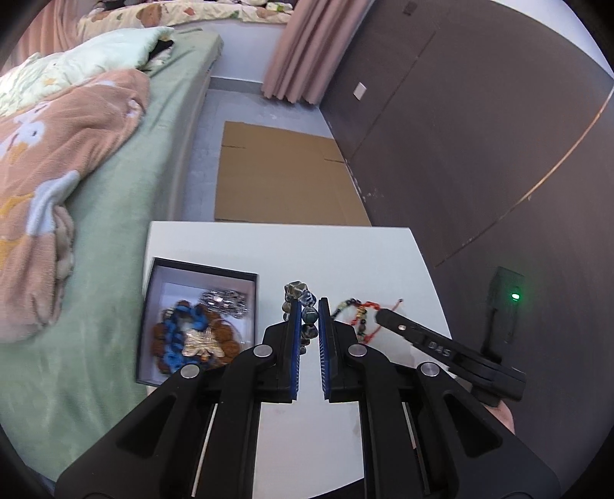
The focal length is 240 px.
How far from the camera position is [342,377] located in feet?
0.221

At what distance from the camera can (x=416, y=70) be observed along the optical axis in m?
0.737

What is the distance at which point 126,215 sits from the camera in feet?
0.834

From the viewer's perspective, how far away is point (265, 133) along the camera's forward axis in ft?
3.910

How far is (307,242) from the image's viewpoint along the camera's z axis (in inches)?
13.33

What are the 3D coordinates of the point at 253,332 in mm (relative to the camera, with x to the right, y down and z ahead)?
(-48, 78, 199)

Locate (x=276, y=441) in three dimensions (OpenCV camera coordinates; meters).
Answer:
(-0.033, 0.208, 0.187)

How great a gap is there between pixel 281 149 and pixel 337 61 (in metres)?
0.808

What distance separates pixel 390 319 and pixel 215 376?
0.710 ft

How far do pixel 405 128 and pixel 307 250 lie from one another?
0.848 meters

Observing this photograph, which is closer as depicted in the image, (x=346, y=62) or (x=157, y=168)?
(x=157, y=168)

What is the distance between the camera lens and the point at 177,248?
0.260 metres

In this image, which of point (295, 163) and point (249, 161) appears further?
point (295, 163)

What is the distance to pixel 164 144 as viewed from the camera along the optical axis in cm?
36.0

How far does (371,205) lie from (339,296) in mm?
867

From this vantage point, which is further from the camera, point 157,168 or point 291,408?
point 157,168

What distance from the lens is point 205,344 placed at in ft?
0.659

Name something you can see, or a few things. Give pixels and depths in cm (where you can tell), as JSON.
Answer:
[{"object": "peach blanket", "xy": [58, 154]}, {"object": "green sheet", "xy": [115, 238], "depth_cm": 23.3}, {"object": "dark wall", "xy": [480, 134], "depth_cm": 55.0}, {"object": "flattened cardboard sheet", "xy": [284, 173], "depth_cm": 107.0}, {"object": "open black jewelry box", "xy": [154, 307], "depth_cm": 19.2}, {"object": "white table", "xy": [345, 261], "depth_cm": 34.4}]
